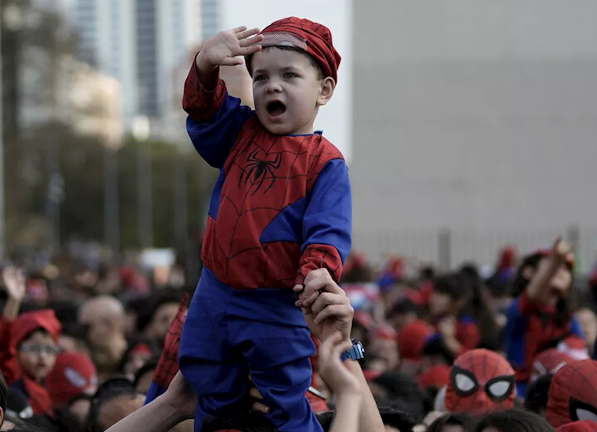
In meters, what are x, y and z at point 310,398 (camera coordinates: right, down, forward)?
(0.05, 0.73, 4.72)

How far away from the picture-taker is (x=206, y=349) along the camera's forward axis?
152 inches

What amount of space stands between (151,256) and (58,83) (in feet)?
32.6

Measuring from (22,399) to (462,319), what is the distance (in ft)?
19.5

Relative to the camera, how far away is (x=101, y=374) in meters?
8.67

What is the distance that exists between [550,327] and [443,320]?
12.5 ft

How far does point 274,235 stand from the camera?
3.85 m

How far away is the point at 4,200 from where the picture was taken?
1849 inches

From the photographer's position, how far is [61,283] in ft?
61.5

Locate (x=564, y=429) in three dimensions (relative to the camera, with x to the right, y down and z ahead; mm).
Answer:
(1008, 808, 4471)

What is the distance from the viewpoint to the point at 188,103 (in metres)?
4.09

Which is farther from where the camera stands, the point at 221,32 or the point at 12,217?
the point at 12,217

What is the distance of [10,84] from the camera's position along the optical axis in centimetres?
4561

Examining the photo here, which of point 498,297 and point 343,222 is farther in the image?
point 498,297

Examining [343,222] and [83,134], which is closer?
[343,222]

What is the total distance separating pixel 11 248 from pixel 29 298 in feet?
118

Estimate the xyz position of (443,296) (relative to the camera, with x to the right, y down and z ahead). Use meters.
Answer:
(1.47, 0.82, 11.93)

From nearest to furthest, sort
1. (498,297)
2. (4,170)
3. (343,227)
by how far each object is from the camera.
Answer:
(343,227), (498,297), (4,170)

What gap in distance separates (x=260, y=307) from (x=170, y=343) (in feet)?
2.27

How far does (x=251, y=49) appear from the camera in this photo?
3.95 m

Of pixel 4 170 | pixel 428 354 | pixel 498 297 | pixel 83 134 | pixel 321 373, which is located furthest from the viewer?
pixel 83 134

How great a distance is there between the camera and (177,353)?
13.9 feet

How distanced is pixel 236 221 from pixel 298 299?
0.41 meters
